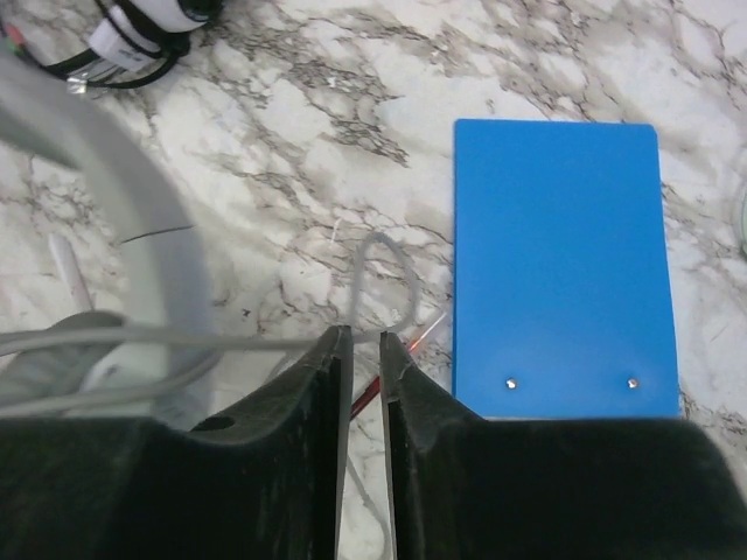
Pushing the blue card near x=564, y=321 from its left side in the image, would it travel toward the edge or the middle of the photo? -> The edge
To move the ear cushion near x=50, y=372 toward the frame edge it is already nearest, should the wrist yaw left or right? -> Right
